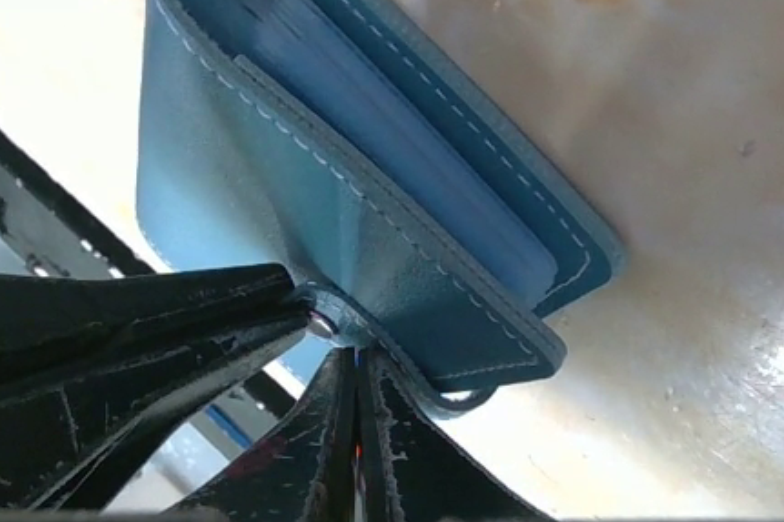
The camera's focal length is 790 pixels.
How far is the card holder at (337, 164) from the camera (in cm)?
10.5
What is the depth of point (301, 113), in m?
0.103
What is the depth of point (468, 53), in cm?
9.9
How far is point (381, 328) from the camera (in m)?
0.130
